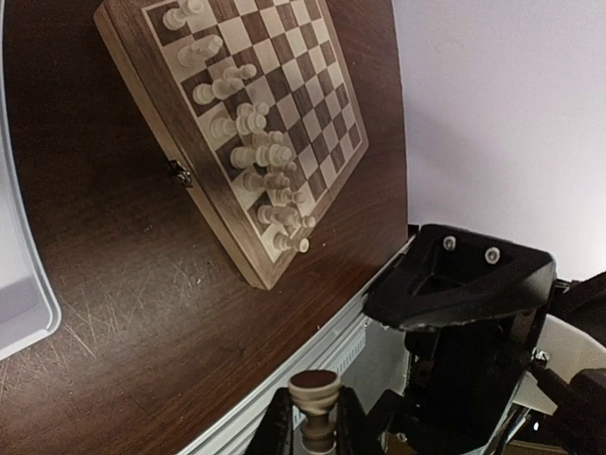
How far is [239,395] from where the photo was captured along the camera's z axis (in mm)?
319

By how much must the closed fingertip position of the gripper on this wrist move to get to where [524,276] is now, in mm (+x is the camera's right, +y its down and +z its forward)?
(74, -39, 3)

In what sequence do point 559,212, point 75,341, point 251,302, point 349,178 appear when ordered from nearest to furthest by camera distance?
point 75,341, point 251,302, point 349,178, point 559,212

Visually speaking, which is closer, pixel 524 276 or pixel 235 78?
pixel 524 276

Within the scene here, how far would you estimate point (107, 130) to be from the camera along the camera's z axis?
0.598 ft

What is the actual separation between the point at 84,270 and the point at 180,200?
0.315 feet

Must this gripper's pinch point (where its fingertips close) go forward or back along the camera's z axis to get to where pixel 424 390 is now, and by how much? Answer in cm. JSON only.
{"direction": "forward", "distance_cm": 6.8}

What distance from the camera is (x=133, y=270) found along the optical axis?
212 mm

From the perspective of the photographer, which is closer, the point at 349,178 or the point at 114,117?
the point at 114,117

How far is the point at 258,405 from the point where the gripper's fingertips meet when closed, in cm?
29.9

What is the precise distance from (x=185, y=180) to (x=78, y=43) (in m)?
0.14

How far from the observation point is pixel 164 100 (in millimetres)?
193

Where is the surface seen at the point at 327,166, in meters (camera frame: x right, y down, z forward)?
(0.019, -0.084, 0.375)

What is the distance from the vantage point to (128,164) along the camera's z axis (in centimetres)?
20.0

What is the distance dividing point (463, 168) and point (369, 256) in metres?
0.35

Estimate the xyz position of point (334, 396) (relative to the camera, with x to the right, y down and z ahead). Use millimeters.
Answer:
(7, 46, 84)

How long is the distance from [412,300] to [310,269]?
1.054 feet

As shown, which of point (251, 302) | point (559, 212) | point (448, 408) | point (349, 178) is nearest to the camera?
point (448, 408)

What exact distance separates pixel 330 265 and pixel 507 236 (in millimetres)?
506

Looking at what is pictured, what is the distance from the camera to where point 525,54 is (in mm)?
526

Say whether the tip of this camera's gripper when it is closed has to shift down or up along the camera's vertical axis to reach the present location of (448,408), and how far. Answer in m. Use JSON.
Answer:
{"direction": "down", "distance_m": 0.039}

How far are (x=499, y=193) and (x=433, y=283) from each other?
66.6cm

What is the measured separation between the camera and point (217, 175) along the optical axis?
243 mm

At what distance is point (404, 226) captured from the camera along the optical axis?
739mm

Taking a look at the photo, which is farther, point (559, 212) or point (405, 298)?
point (559, 212)

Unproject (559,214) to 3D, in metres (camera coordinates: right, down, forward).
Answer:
(0.580, -0.052, 0.593)

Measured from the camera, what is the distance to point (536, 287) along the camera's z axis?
9.9 cm
